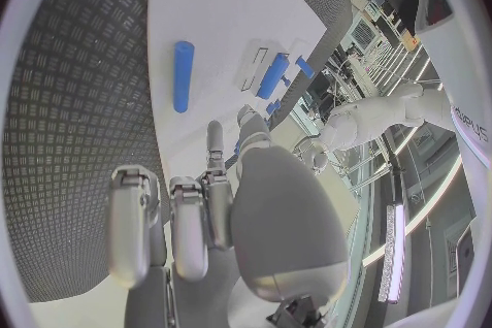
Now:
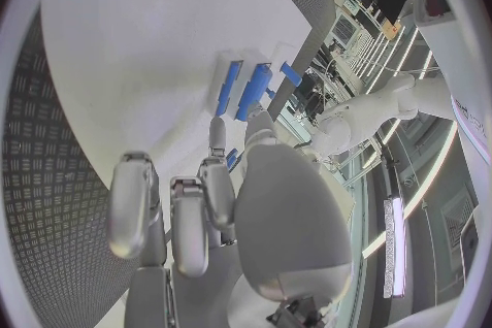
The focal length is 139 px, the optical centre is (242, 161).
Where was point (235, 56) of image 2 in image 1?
[261, 44]
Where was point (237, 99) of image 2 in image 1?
[260, 79]
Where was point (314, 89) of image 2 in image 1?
[328, 89]
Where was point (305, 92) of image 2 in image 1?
[320, 91]
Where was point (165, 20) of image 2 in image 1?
[221, 10]
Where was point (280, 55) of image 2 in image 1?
[296, 49]
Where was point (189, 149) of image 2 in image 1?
[216, 115]
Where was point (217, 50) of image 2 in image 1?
[249, 37]
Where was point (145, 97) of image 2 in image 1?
[198, 60]
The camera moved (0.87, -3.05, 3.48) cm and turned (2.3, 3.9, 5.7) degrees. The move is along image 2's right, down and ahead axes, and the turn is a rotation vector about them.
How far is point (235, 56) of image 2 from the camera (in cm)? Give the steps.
In image 1: (261, 44)
Lens distortion: too large to triangulate
Depth by eye: about 11.2 cm
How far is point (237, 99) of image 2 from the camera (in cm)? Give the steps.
In image 1: (260, 79)
Lens distortion: too large to triangulate
Depth by eye: about 15.4 cm
